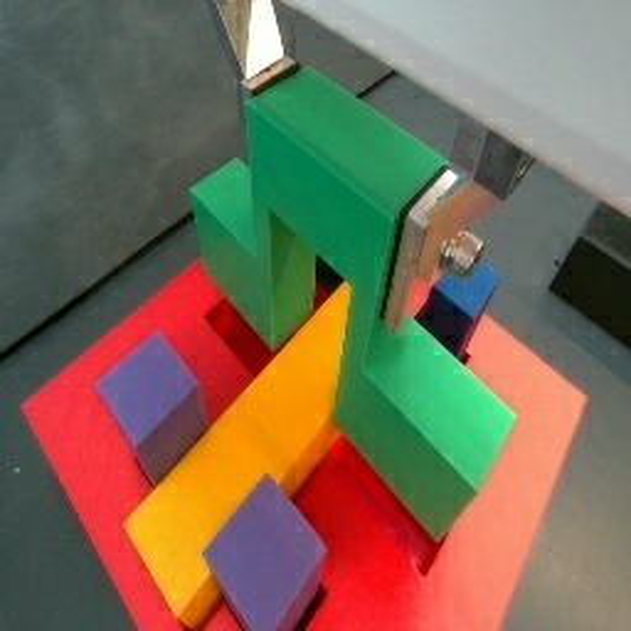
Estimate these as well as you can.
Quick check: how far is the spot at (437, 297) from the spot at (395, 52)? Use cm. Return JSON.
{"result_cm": 13.1}
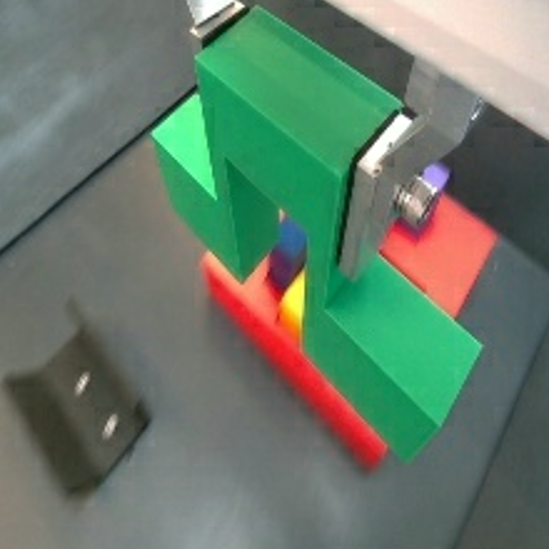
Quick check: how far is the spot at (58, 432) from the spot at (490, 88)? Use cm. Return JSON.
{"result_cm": 41.9}
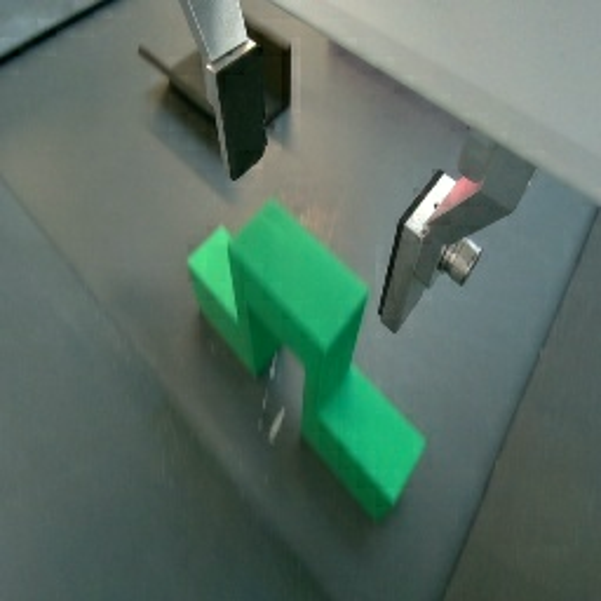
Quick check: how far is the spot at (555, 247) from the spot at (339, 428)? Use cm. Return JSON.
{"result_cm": 23.8}
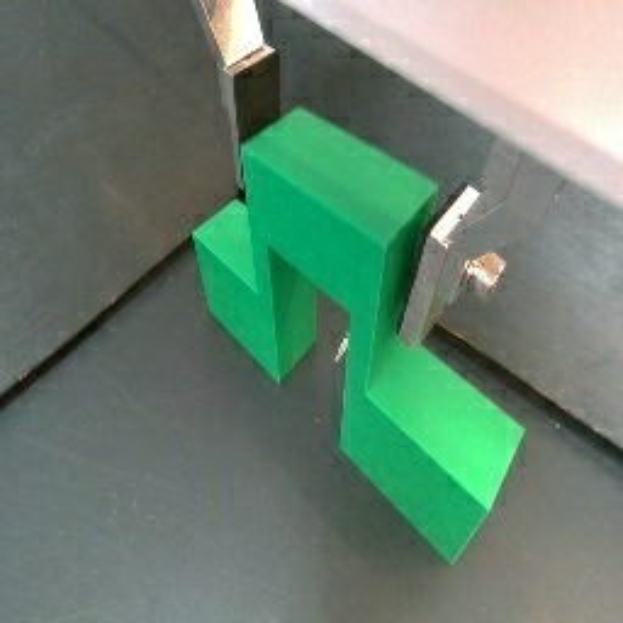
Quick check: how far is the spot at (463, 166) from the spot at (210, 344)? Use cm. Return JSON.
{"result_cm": 16.1}
